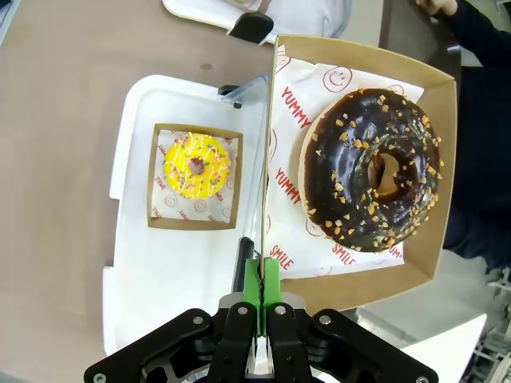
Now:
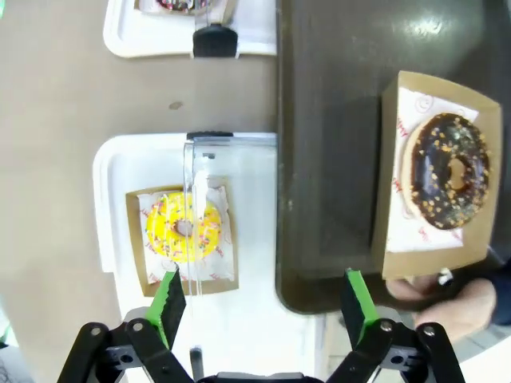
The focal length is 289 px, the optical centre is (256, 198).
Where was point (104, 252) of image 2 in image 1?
[115, 177]
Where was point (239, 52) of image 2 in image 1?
[265, 40]
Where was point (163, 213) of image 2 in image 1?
[187, 147]
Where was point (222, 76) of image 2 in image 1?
[247, 55]
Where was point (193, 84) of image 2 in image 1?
[224, 54]
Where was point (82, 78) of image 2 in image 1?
[129, 21]
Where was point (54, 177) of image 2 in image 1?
[76, 100]
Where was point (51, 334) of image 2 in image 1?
[19, 274]
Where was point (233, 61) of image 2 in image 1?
[256, 47]
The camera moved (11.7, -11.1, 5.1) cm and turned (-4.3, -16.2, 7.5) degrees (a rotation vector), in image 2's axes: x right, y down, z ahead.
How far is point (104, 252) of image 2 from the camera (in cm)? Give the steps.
In image 1: (115, 177)
Lens distortion: too large to triangulate
Depth by eye ≈ 34.7 cm
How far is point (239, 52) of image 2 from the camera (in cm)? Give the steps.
In image 1: (265, 40)
Lens distortion: too large to triangulate
Depth by eye ≈ 33.7 cm
